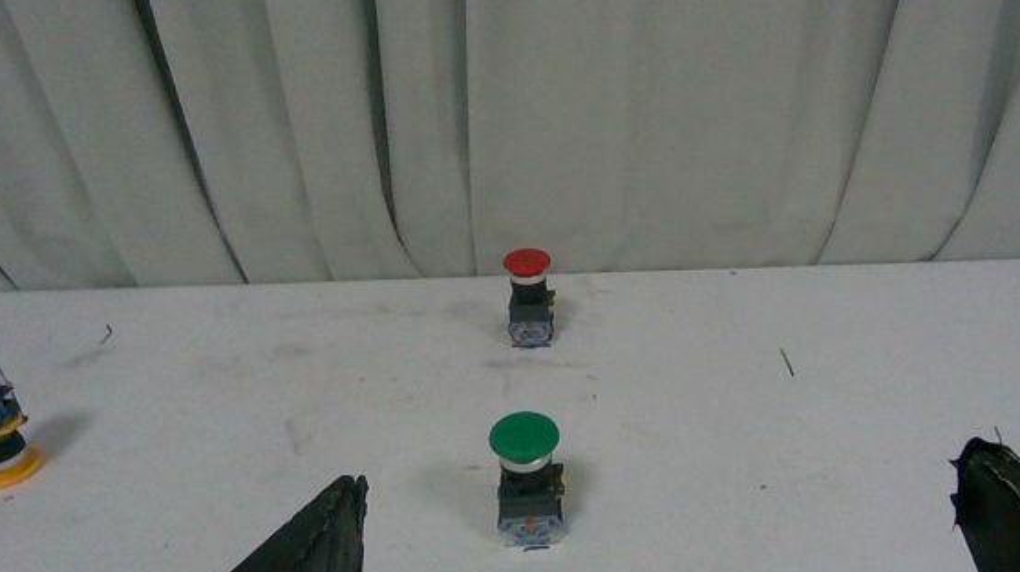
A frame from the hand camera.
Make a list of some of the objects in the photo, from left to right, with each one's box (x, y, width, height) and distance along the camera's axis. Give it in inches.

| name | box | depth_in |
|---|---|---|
| green push button | [490, 411, 69, 60] | 15.4 |
| red push button | [503, 249, 47, 29] | 22.9 |

